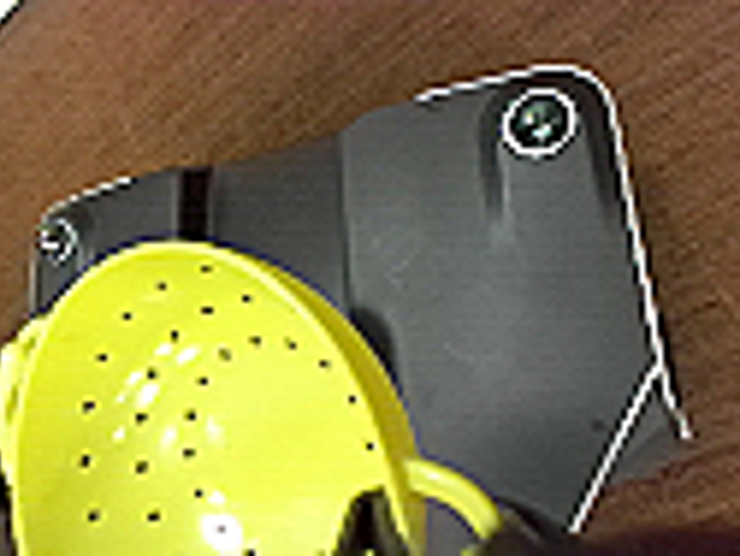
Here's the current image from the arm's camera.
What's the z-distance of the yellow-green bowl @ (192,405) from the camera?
Estimated at 6.8 inches.

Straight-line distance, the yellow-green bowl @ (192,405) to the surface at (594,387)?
It's about 12.0 inches.

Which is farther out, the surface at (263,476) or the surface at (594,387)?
The surface at (594,387) is more distant.

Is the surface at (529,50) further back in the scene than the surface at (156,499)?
yep

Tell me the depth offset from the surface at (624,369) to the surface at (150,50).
About 22.7 inches.

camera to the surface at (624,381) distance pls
It's about 14.8 inches away.

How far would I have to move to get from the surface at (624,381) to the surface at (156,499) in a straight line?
Looks like 12.6 inches.

